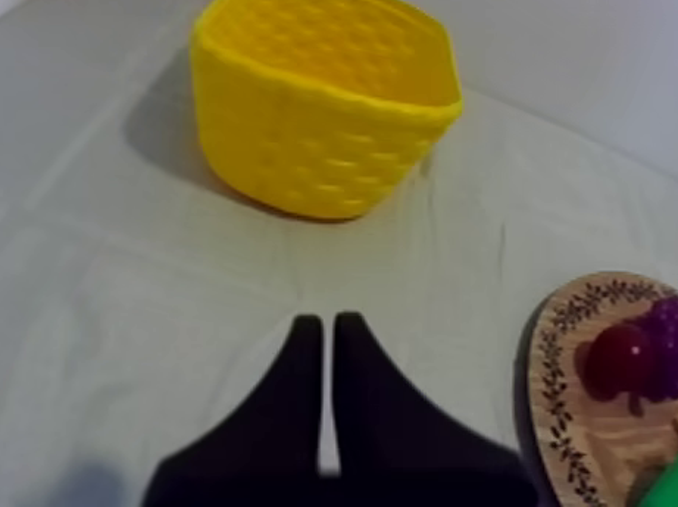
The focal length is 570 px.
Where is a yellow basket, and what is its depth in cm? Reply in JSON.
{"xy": [327, 115], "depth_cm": 34.3}
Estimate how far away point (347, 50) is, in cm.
53.4
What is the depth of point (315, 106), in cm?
33.8
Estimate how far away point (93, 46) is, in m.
0.534
